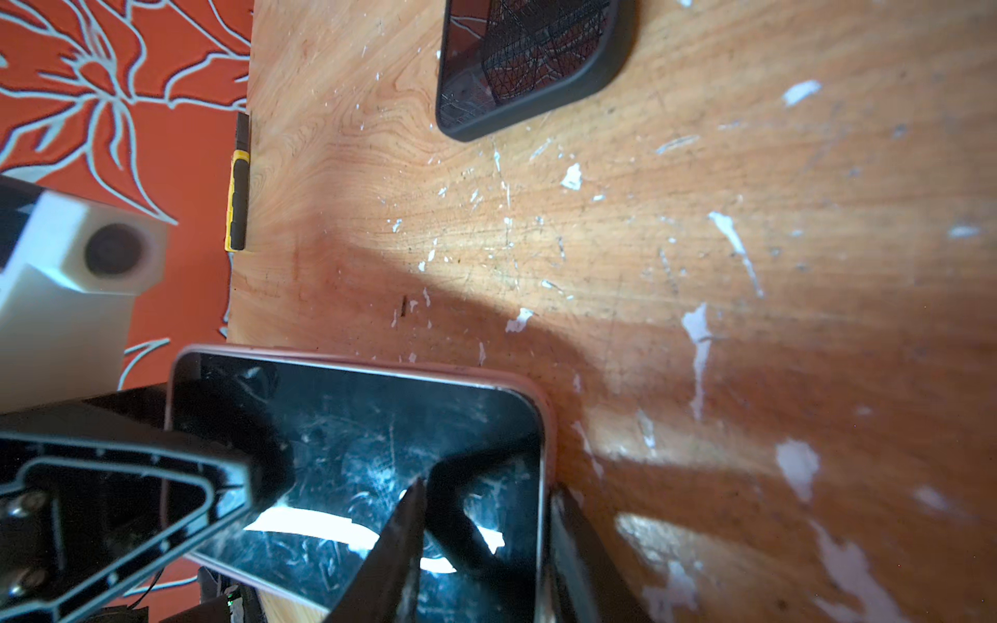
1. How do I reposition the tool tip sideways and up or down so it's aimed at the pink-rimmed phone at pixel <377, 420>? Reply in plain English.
Adjust 0.03 m left and 0.01 m up.
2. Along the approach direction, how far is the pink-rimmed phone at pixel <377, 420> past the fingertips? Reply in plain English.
Still 0.02 m.
